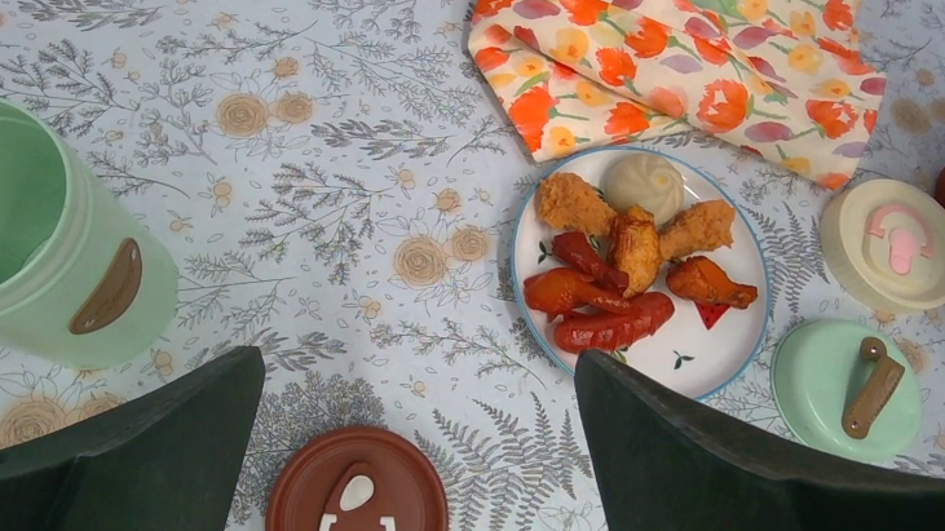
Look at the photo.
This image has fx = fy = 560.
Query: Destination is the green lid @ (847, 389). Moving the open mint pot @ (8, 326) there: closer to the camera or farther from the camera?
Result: farther
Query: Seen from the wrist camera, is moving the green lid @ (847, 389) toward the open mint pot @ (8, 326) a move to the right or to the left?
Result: left
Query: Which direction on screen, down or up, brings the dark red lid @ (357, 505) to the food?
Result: up
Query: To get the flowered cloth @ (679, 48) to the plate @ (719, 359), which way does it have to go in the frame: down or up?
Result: down
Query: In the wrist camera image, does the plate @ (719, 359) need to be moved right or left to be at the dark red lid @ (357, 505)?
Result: left
